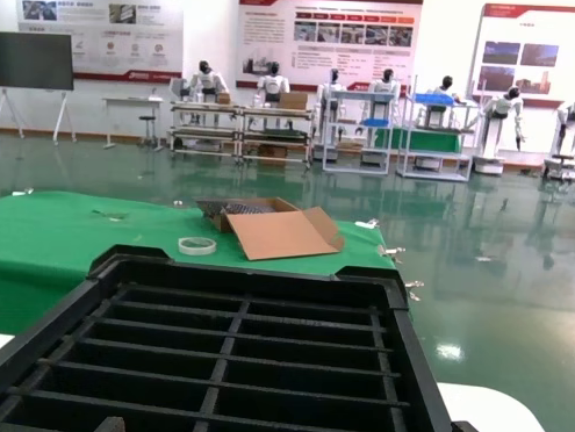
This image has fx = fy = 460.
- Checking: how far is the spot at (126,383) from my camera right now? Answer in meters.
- 0.35 m
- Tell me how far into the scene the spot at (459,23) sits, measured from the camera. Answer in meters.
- 6.67 m
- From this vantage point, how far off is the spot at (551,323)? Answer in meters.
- 2.95 m
